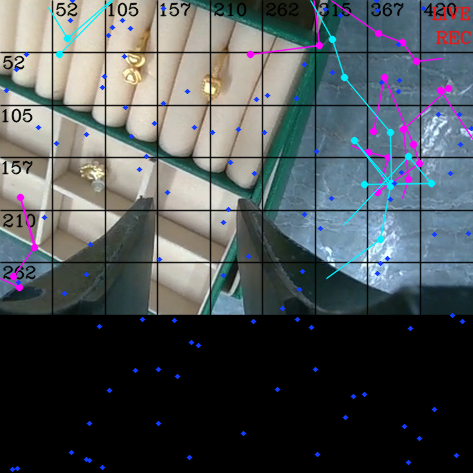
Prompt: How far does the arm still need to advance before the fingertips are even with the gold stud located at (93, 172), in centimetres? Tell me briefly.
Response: 5.3 centimetres forward.

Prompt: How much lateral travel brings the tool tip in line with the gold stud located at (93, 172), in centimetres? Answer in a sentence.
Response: My estimate is 5.2 centimetres left.

